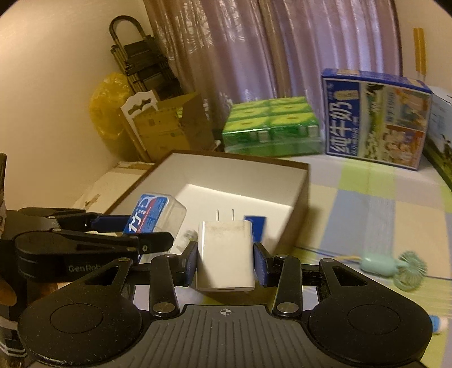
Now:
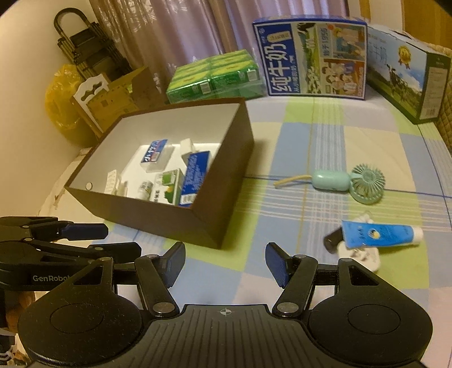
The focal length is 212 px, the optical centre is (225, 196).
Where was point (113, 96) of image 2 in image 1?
[162, 117]
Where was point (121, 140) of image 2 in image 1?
[168, 175]
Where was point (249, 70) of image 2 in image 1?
[310, 125]
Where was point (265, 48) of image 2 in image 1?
[331, 105]
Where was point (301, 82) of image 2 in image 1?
[360, 145]
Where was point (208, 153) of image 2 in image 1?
[264, 219]
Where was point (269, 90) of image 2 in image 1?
[327, 148]
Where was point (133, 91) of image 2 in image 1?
[182, 116]
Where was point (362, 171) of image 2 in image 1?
[408, 259]
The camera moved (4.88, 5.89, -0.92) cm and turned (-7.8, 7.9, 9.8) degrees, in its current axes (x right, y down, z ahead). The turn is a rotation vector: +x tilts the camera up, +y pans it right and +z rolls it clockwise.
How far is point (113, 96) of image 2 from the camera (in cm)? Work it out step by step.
Match in image 1: (162, 117)
Lens distortion: too large to triangulate
Depth ≈ 100.6 cm
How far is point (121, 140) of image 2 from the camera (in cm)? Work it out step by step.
Match in image 1: (168, 175)
Lens distortion: too large to triangulate
Depth ≈ 50.4 cm
